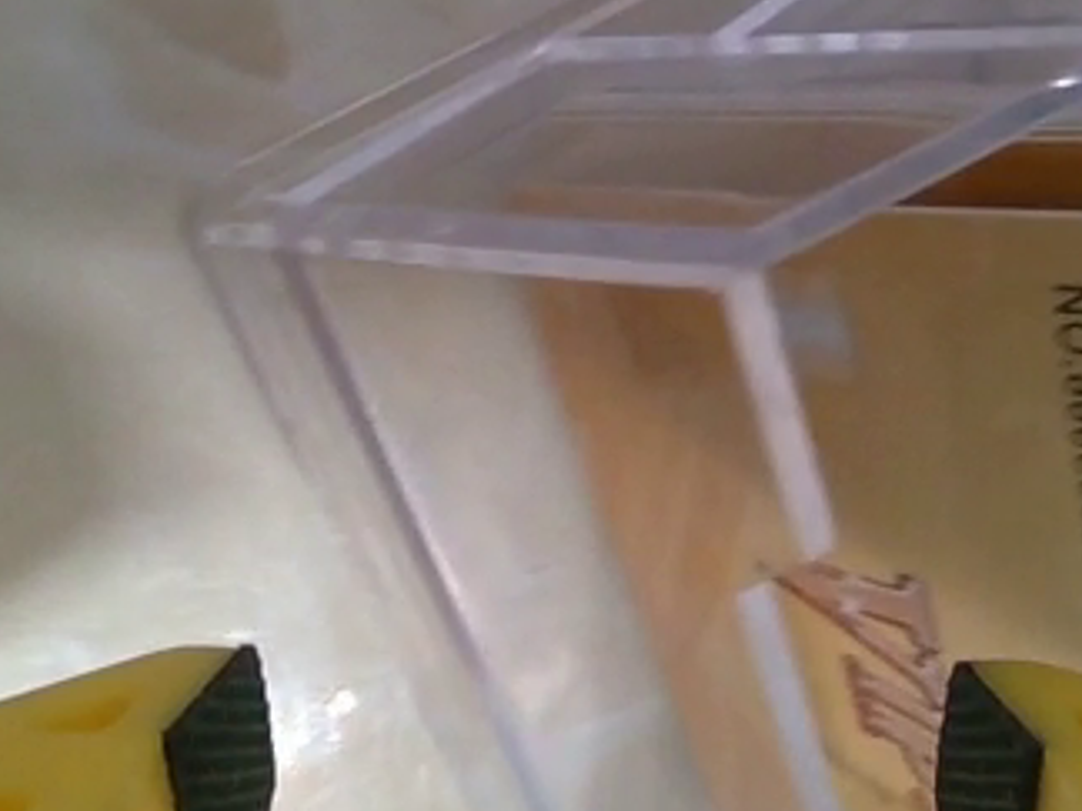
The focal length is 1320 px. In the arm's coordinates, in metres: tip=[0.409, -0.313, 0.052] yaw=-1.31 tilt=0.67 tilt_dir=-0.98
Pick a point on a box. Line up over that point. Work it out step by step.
Box: pixel (522, 532)
Where the gripper would land: (385, 538)
Gap right in the image ~ 0.014 m
Gap up in the image ~ -0.004 m
Image right, in the arm's axes = (cos(yaw), sin(yaw)) = (cos(-1.31), sin(-1.31)) = (0.258, -0.966)
Image up, in the arm's axes = (-sin(yaw), cos(yaw)) = (0.966, 0.258)
Move = gap right * image right + gap up * image up = 0.014 * (0.258, -0.966) + (-0.004) * (0.966, 0.258) = (0.000, -0.015) m
New position = tip + move = (0.409, -0.313) + (0.000, -0.015) = (0.409, -0.328) m
Length of the move = sqrt(0.000**2 + (-0.015)**2) = 0.015 m
Lined up to begin with (within 0.02 m)? 0.015 < 0.02, so yes
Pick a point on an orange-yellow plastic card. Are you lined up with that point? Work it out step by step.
Orange-yellow plastic card: pixel (1020, 432)
Where the gripper would land: (385, 538)
Gap right in the image ~ 0.026 m
Gap up in the image ~ 0.020 m
Image right, in the arm's axes = (cos(yaw), sin(yaw)) = (cos(-1.31), sin(-1.31)) = (0.258, -0.966)
Image up, in the arm's axes = (-sin(yaw), cos(yaw)) = (0.966, 0.258)
Move = gap right * image right + gap up * image up = 0.026 * (0.258, -0.966) + 0.020 * (0.966, 0.258) = (0.026, -0.020) m
New position = tip + move = (0.409, -0.313) + (0.026, -0.020) = (0.435, -0.333) m
Length of the move = sqrt(0.026**2 + (-0.020)**2) = 0.033 m
Lined up (within 0.02 m)? 0.033 >= 0.02, so no
